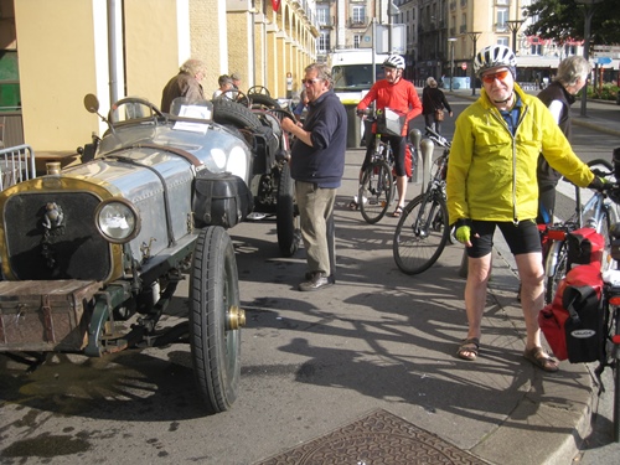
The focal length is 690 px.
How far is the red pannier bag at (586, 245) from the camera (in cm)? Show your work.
Edge pixels: (586, 226), (586, 264)
Physical span ≈ 22.0 cm
Span in the image = 264 - 226 = 38 px
Depth = focal length · physical span / span in the image = 690 · 22.0 / 38 = 399.5 cm
